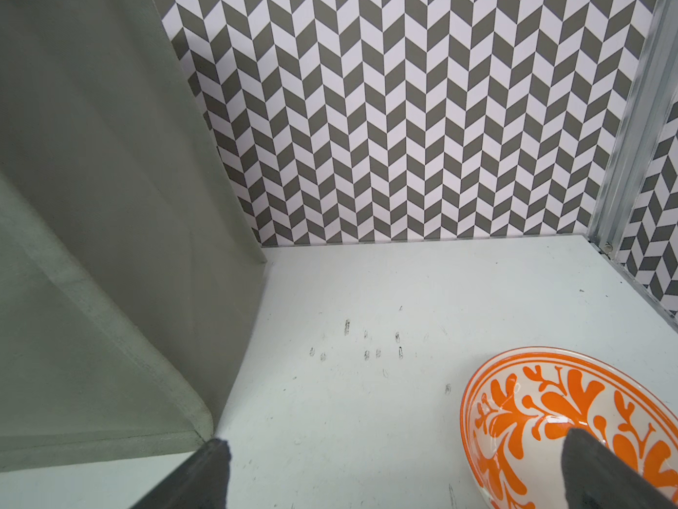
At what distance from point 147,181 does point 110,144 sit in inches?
1.16

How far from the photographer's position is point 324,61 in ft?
1.34

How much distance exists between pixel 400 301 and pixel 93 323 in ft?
0.90

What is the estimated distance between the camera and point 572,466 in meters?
0.08

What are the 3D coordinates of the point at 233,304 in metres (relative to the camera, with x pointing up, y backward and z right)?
(-0.046, -0.323, -0.099)

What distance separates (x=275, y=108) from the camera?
0.44m

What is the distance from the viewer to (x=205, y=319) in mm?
270

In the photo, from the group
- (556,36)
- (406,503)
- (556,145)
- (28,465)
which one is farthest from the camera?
(556,145)

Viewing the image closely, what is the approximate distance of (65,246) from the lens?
16.8cm

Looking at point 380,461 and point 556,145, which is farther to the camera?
point 556,145

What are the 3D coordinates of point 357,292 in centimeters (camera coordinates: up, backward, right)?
(-4.3, -39.2, 2.5)

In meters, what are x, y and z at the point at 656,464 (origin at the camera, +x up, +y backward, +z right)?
(-0.108, -0.159, 0.174)

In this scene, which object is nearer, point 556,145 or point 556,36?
point 556,36

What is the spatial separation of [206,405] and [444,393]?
0.602ft

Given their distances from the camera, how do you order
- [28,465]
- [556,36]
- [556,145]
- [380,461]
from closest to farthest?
[380,461]
[28,465]
[556,36]
[556,145]

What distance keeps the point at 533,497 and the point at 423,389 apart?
101 mm

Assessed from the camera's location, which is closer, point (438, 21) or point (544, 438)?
point (544, 438)

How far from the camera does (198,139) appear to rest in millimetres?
315

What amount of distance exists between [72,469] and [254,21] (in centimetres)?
42.9

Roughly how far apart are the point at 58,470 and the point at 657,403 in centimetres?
38.9

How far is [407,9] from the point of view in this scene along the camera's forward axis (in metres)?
0.37

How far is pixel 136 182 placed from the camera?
22.6 centimetres

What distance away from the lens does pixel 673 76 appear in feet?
1.14
